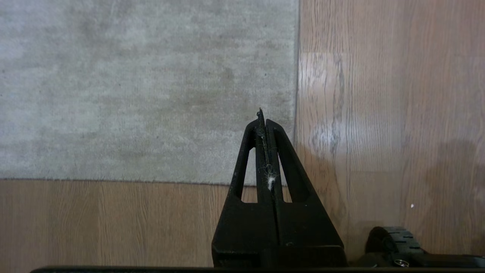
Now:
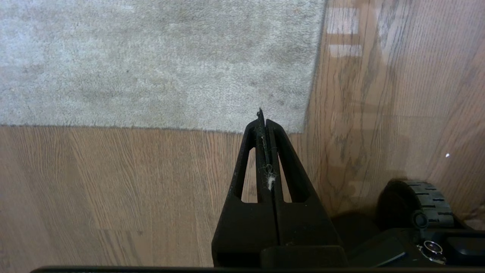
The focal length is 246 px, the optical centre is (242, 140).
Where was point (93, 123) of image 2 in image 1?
[122, 177]
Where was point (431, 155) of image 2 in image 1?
[398, 205]
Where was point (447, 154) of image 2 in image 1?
[411, 205]
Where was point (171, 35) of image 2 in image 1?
[192, 113]
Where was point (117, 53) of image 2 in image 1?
[152, 124]
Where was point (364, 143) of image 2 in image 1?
[341, 195]
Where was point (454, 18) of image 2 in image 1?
[382, 103]
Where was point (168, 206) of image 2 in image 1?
[172, 259]
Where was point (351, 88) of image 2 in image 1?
[323, 150]
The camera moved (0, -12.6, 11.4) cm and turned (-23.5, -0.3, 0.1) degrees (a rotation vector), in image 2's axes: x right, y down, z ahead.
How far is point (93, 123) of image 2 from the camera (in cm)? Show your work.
Match in image 1: (122, 177)
Lens distortion: small
With the camera's turn undone = (122, 177) rotated by (23.5, 0.3, -0.1) degrees = (121, 75)
Disparity in y = 75 - 123 = -48 px
Pixels from centre = 75 - 140 = -65 px
Depth = (focal length * move down - pixels from centre * move ahead) / disparity = (246 * (-12.6) - (-65) * 11.4) / (-48) = (-3099.6 - (-741)) / (-48) = -2358.6 / (-48) = 49.1 cm
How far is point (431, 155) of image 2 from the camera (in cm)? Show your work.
Match in image 1: (398, 205)
Lens distortion: small
With the camera's turn undone = (398, 205) rotated by (23.5, 0.3, -0.1) degrees = (396, 102)
Disparity in y = 102 - 155 = -53 px
Pixels from centre = 102 - 140 = -38 px
Depth = (focal length * move down - pixels from centre * move ahead) / disparity = (246 * (-12.6) - (-38) * 11.4) / (-53) = (-3099.6 - (-433.2)) / (-53) = -2666.4 / (-53) = 50.3 cm
